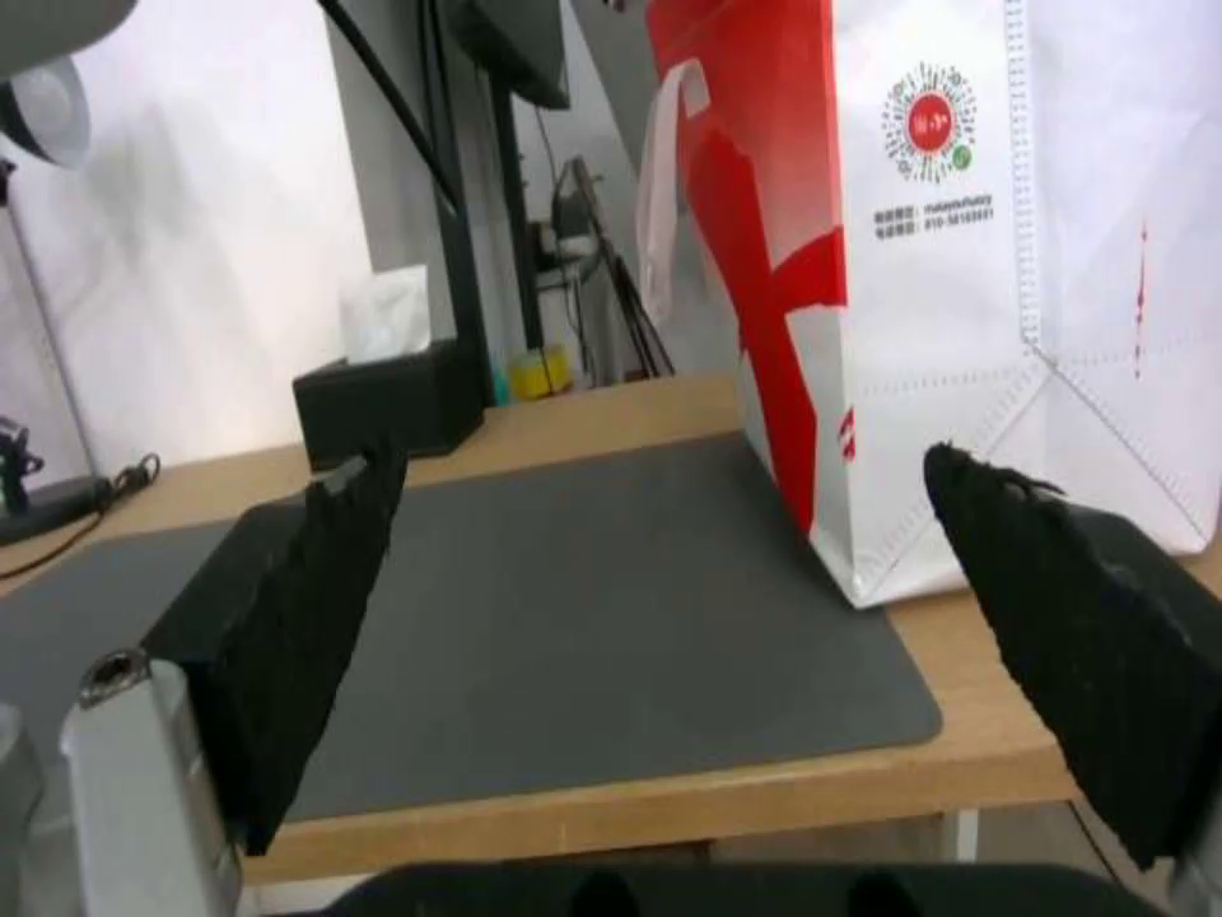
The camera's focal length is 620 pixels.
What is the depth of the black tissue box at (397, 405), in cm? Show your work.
Actual span ≈ 23.0 cm
Edges: (301, 424), (481, 390)
Span in the image = √((481 − 301)² + (424 − 390)²) = 183 px
Distance = focal length × actual span / span in the image = 620 × 23.0 / 183 = 77.9 cm
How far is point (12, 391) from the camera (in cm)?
93.1
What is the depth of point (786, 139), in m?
0.33
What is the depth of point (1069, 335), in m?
0.32
